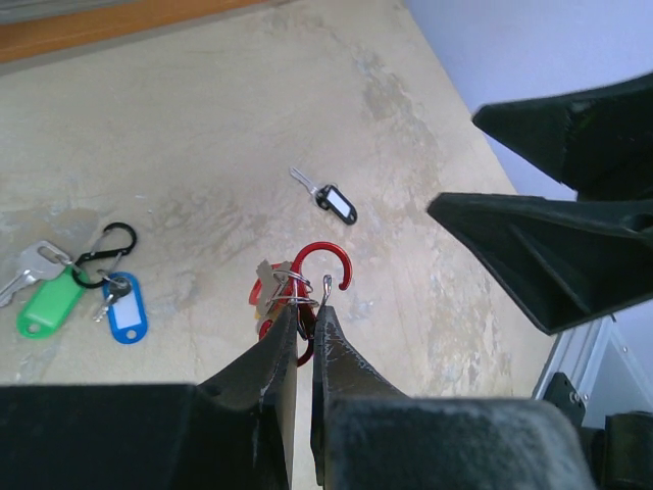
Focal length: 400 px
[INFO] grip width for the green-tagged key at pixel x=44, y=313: 0.023 m
